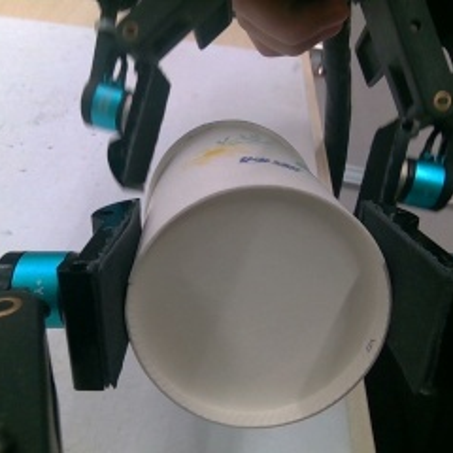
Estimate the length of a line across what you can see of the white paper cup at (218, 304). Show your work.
Real span: about 5.0 cm
Endpoints: (146, 370), (334, 202)
Apparent span = sqrt((334 - 146)^2 + (370 - 202)^2) = 252 px
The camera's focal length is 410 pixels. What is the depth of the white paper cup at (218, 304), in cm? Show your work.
Distance from the camera = focal length * real span / apparent span = 410 * 5.0 / 252 = 8.1 cm
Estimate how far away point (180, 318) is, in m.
0.081
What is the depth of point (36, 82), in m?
0.345
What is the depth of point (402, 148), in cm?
12.5
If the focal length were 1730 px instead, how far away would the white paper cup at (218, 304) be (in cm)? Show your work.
Distance from the camera = focal length * real span / apparent span = 1730 * 5.0 / 252 = 34.3 cm
